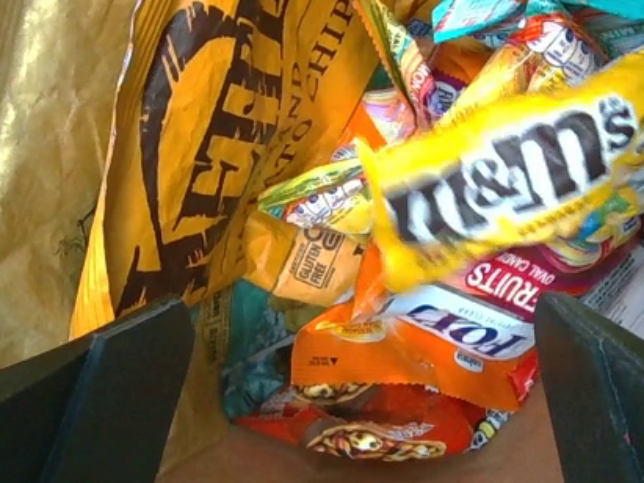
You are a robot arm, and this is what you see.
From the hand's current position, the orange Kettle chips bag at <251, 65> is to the left.
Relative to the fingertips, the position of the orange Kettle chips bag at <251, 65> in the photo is higher.
